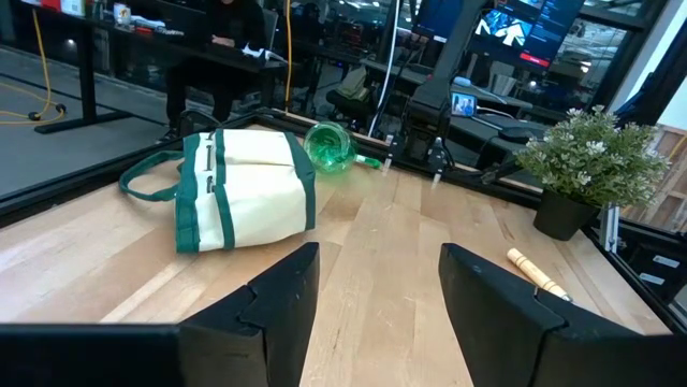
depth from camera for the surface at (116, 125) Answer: The surface at (116, 125) sits about 2.783 m away.
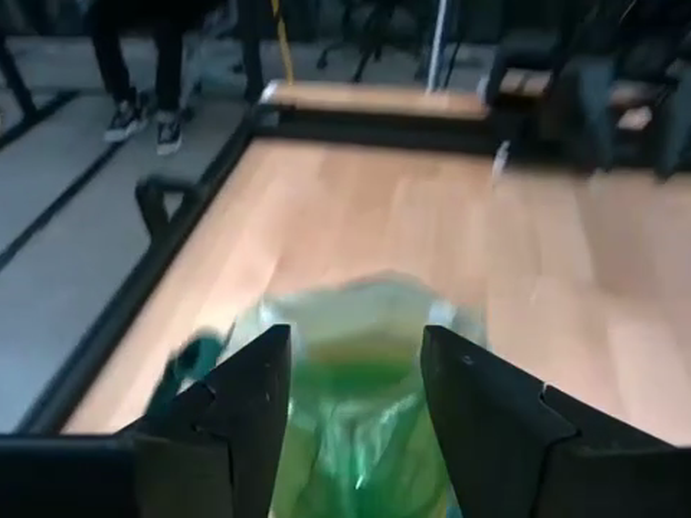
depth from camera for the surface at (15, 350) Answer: The surface at (15, 350) sits about 1.400 m away.
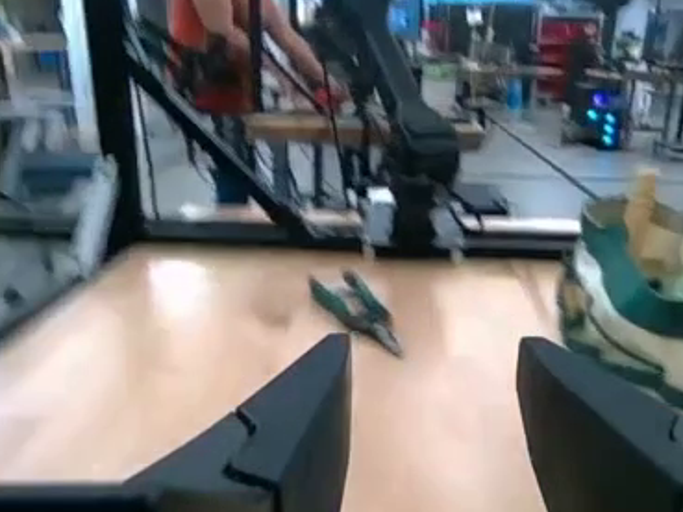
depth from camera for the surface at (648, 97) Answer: The surface at (648, 97) sits about 4.349 m away.
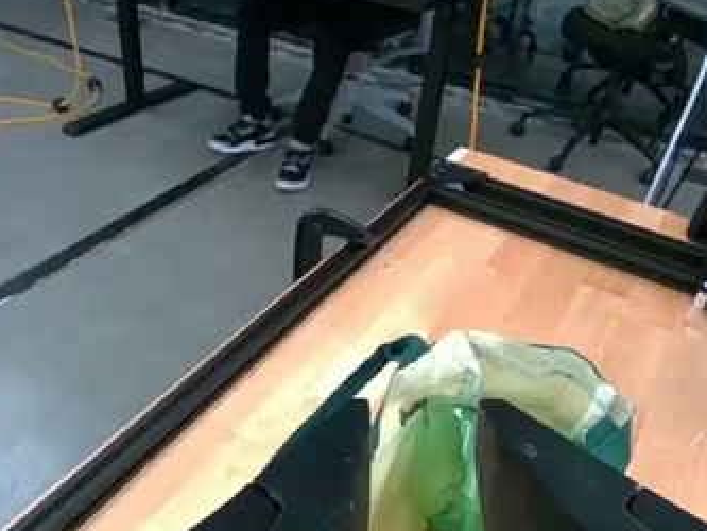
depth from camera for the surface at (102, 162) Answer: The surface at (102, 162) sits about 2.725 m away.
